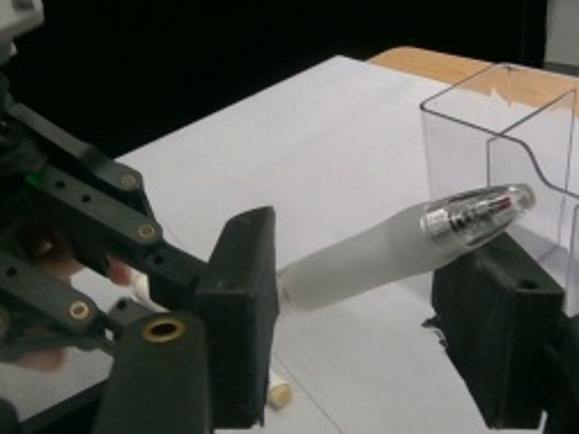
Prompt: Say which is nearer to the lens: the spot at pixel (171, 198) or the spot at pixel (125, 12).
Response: the spot at pixel (171, 198)

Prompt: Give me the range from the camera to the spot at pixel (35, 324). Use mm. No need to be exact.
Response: 143 mm

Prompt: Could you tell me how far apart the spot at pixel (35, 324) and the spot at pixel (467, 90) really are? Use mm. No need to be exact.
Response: 210 mm

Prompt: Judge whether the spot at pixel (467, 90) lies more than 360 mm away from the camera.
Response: nope

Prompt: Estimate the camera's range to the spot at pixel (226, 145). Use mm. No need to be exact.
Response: 484 mm

